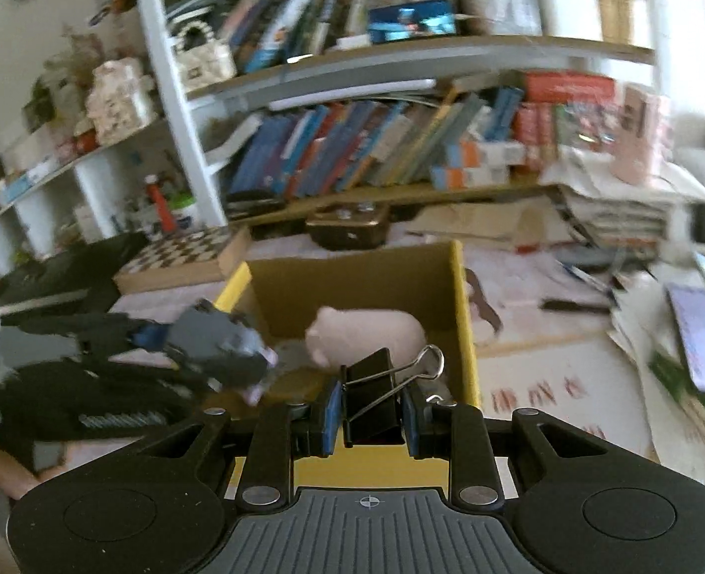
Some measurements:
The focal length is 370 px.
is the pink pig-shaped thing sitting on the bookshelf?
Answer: no, it's in the yellow-edged box
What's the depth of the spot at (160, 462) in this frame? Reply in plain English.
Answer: Roughly 0.061 m from the viewpoint.
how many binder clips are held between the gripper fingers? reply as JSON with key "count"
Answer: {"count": 1}
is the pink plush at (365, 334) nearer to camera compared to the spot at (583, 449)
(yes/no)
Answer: no
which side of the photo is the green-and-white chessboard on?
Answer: left, but it's dark and light brown, not green
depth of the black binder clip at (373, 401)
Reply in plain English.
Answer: Looks like 0.123 m.
